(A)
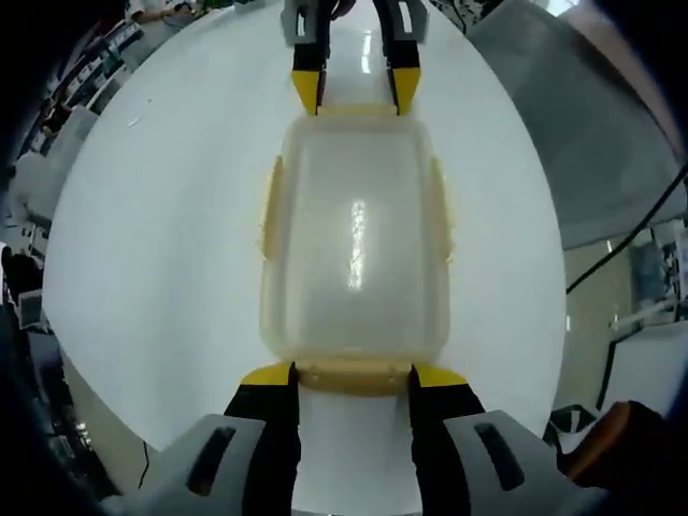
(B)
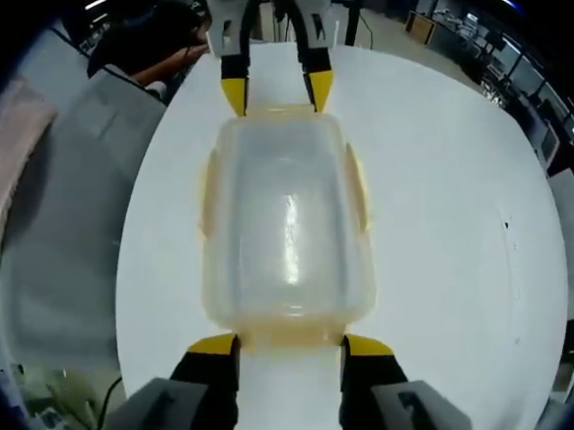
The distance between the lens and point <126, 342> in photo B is 15.4 cm.
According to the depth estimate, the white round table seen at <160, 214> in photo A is 15.9 cm from the camera.
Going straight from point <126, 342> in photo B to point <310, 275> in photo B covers 22.9 cm.
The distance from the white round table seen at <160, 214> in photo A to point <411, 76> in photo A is 24.4 cm.
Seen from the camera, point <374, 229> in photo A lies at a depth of 14.8 cm.
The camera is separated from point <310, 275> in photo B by 15.8 cm.
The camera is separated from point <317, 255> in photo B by 16.5 cm.
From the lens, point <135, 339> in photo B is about 15.7 cm away.
